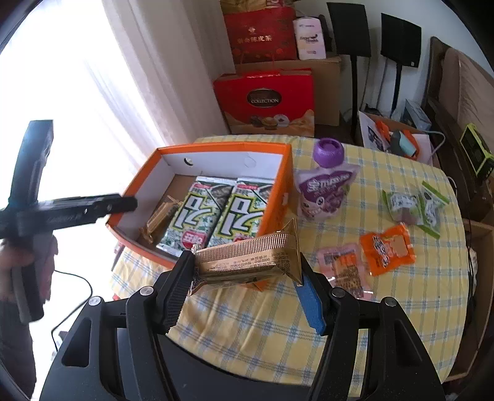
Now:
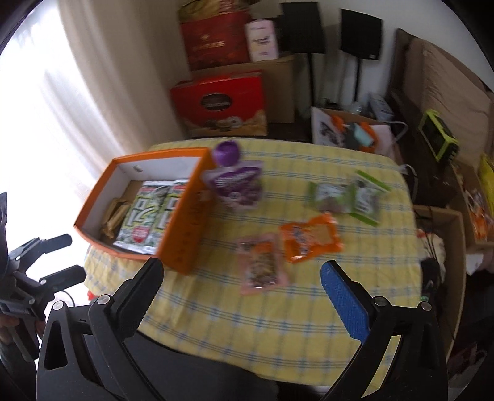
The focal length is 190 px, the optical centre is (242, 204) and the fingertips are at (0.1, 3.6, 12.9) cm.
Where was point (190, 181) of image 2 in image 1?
[277, 181]
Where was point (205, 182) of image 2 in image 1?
[294, 184]
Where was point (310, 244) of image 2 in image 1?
[390, 256]
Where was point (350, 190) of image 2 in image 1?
[420, 202]
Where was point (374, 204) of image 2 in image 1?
[436, 217]
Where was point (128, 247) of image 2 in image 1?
[176, 254]
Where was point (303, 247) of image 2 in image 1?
[384, 259]
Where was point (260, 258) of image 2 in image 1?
[345, 271]
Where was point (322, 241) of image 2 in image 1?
[399, 253]
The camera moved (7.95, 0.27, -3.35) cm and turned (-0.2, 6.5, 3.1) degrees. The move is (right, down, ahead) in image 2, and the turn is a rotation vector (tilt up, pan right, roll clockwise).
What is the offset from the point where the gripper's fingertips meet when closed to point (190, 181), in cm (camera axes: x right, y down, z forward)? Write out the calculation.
Same point in image 1: (277, 181)
Lens distortion: small
Without the rotation = (277, 181) rotated by (0.2, -6.5, -3.1) degrees = (254, 179)
Parallax in x = 254 - 190 = 64 px
Pixels from centre = 254 - 242 = 12 px
Depth = (focal length * move right - pixels from centre * move ahead) / parallax = (190 * 7.95 - 12 * (-3.35)) / 64 = (1510.5 - (-40.2)) / 64 = 1550.7 / 64 = 24.2 cm
Right of the camera: about -6.8 cm
Down from the camera: about -3.1 cm
From the fingertips = (right, down, depth) - fingertips = (-6.8, -3.1, 24.2) - (0.1, 3.6, 12.9) = (-6.9, -6.7, 11.3) cm
Between the fingers? no
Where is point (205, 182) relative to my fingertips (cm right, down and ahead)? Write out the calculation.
Same point in image 1: (294, 184)
Lens distortion: small
Without the rotation = (294, 184) rotated by (0.2, -6.5, -3.1) degrees = (270, 182)
Parallax in x = 270 - 205 = 65 px
Pixels from centre = 270 - 242 = 28 px
Depth = (focal length * move right - pixels from centre * move ahead) / parallax = (190 * 7.95 - 28 * (-3.35)) / 65 = (1510.5 - (-93.8)) / 65 = 1604.3 / 65 = 24.7 cm
Right of the camera = (x - centre x) * depth / focal length = (205 - 242) * 24.7 / 190 = -4.8 cm
Down from the camera = (y - centre y) * depth / focal length = (182 - 204) * 24.7 / 190 = -2.9 cm
From the fingertips = (right, down, depth) - fingertips = (-4.8, -2.9, 24.7) - (0.1, 3.6, 12.9) = (-4.9, -6.5, 11.8) cm
Between the fingers? no
